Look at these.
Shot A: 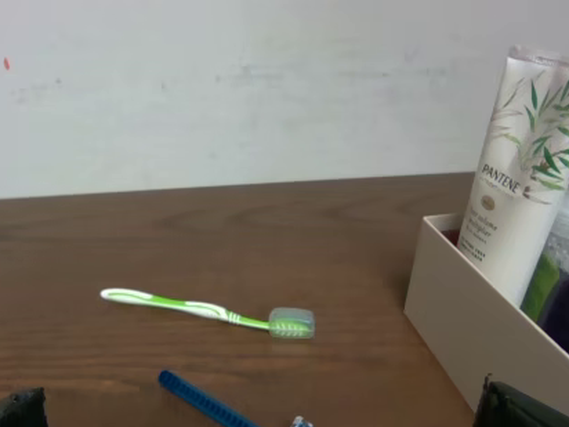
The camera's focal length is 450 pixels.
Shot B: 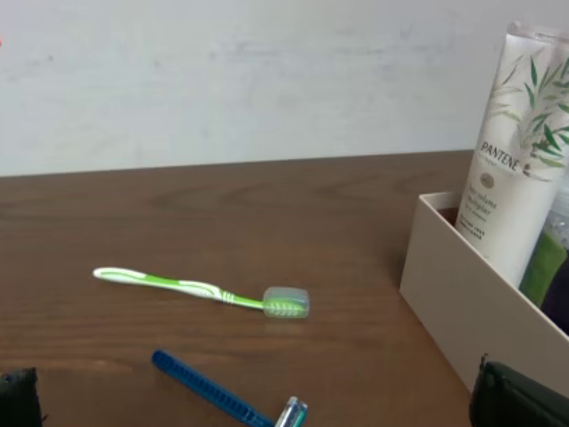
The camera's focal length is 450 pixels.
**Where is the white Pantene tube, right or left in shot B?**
Right.

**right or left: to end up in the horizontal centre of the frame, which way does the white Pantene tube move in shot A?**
Left.

